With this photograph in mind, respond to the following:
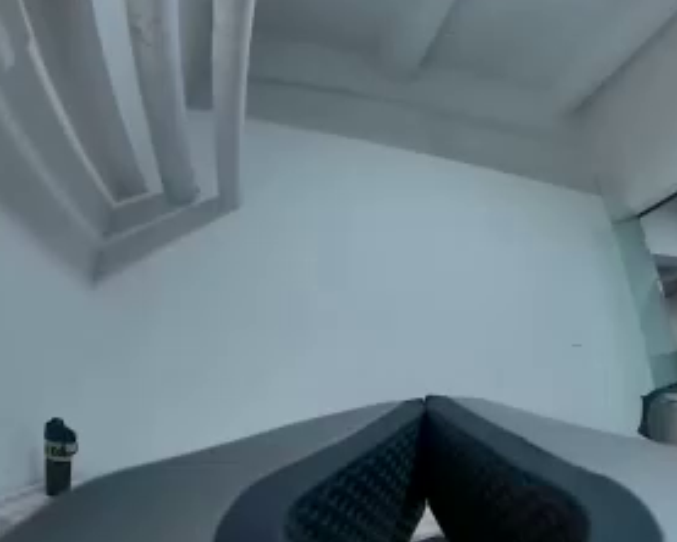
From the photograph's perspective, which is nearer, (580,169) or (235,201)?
(235,201)

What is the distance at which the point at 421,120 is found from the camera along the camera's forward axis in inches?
79.17

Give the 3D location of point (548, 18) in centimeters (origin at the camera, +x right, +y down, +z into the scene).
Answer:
(124.8, -158.0, 170.0)

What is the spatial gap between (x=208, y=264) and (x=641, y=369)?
2.35 metres

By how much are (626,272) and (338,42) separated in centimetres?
239.2

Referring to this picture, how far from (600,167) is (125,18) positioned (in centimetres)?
291.9

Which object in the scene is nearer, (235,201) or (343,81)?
(235,201)

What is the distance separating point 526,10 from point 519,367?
208.3 cm

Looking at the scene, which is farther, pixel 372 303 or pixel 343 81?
pixel 343 81

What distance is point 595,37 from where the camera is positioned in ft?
5.71

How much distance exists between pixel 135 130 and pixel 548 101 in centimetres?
273.7

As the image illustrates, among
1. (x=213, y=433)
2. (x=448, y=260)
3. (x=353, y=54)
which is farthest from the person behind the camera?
(x=353, y=54)

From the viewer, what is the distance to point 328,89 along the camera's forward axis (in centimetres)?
194.9

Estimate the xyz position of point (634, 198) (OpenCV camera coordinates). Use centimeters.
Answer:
(201.8, -45.2, 197.5)

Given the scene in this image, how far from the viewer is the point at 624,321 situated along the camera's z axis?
1.78 m

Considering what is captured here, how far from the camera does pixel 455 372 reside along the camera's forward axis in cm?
152.5

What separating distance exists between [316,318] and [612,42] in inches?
101.61

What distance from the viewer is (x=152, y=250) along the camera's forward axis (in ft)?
4.77

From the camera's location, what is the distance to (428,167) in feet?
6.04

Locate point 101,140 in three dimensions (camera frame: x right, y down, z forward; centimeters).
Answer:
(-83.2, -41.2, 117.3)

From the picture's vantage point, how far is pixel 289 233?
1.58 m

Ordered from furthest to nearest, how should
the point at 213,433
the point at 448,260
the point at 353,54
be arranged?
1. the point at 353,54
2. the point at 448,260
3. the point at 213,433

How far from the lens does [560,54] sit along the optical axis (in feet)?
6.34
